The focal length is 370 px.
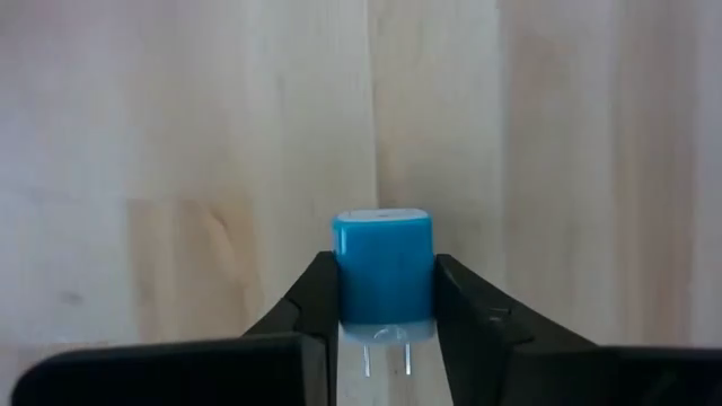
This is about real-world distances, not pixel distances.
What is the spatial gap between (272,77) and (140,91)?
0.139 ft

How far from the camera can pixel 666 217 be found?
140mm

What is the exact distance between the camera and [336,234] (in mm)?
95

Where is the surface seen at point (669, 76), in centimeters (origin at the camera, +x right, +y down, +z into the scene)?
(11.4, -4.9, 13.5)

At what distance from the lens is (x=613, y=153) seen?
0.136 meters

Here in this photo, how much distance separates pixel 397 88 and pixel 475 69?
0.094 ft

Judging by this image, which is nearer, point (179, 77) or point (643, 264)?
point (179, 77)

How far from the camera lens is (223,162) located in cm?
12.2

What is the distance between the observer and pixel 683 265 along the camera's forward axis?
14.3 cm

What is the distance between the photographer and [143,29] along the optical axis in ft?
0.379

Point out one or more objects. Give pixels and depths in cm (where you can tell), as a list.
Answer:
- small blue charger block [384, 271]: 9.3 cm
- prongs [407, 359]

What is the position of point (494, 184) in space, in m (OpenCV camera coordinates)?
(0.047, -0.008, 0.132)

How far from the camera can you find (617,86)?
13.4 cm

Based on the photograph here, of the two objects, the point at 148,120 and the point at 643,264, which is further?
the point at 643,264

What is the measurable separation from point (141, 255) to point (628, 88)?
184 mm

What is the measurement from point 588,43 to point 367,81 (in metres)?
0.082

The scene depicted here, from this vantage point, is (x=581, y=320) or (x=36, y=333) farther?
(x=581, y=320)

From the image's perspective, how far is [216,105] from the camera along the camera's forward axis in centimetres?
12.0
